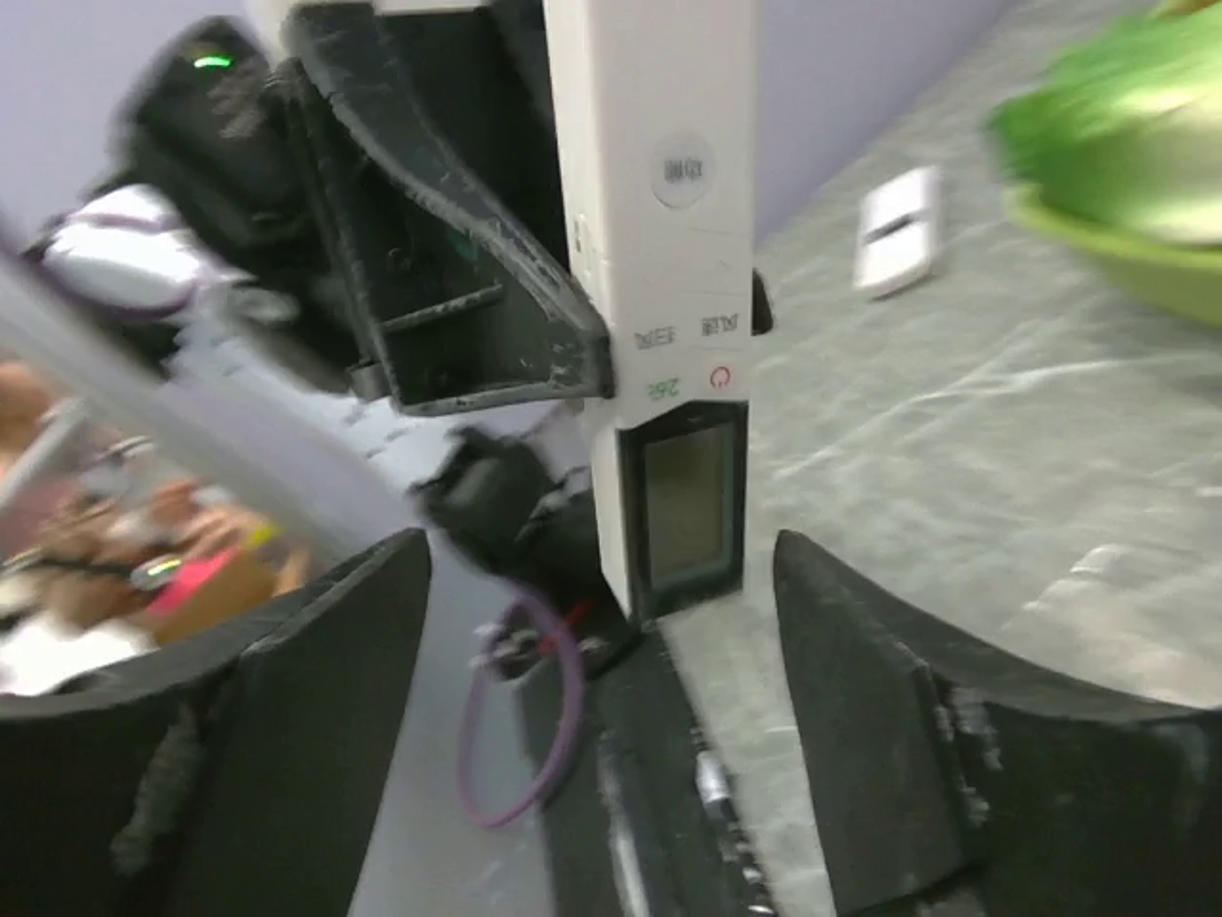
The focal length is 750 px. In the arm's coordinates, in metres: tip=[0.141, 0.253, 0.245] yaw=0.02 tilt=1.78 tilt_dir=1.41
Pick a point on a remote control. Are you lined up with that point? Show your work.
Remote control: pixel (661, 228)
Going straight down, the gripper lands: below the picture
Error right in the picture ≈ 0.047 m
Error up in the picture ≈ 0.015 m
Picture right, in the arm's axes = (cos(yaw), sin(yaw)) = (cos(0.02), sin(0.02)) = (1.000, 0.020)
Picture up, in the arm's axes = (-sin(yaw), cos(yaw)) = (-0.020, 1.000)
Move = error right × picture right + error up × picture up = 0.047 × (1.000, 0.020) + 0.015 × (-0.020, 1.000) = (0.047, 0.016) m
Goal = tip + move = (0.141, 0.253) + (0.047, 0.016) = (0.188, 0.269) m
Length of the move = √(0.047² + 0.016²) = 0.050 m
Lined up (within 0.02 m)? 0.050 ≥ 0.02, so no
